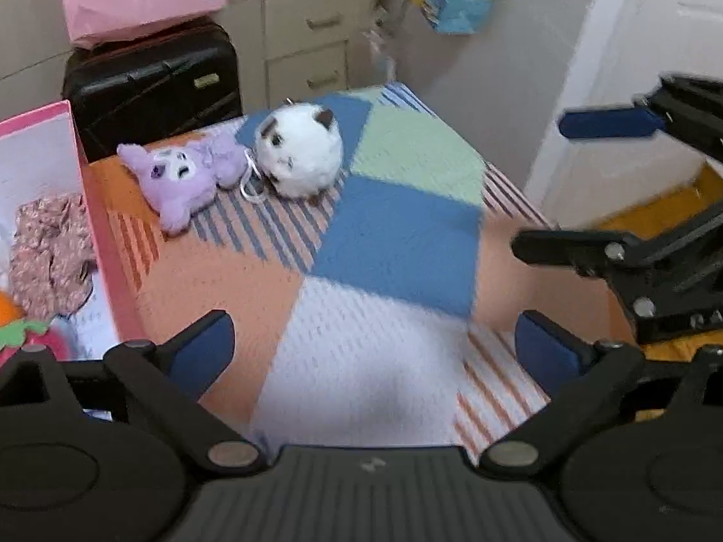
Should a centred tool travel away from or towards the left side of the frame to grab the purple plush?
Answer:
towards
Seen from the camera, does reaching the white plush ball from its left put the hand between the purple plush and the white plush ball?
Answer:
yes
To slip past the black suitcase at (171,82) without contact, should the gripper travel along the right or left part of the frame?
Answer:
right
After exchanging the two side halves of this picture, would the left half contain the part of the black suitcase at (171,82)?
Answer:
no
